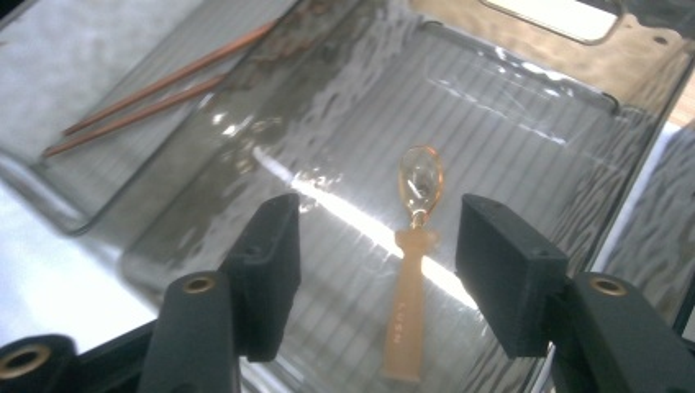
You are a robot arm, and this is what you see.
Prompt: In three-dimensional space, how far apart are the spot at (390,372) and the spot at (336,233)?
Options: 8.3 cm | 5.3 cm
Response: 8.3 cm

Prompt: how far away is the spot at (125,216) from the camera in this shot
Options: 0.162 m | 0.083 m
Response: 0.162 m

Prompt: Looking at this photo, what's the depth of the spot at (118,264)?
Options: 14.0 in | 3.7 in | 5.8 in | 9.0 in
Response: 5.8 in

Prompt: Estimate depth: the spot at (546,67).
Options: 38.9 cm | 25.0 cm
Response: 25.0 cm

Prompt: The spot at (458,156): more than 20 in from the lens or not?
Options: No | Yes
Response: No

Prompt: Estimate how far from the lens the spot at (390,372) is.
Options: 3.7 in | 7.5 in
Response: 7.5 in

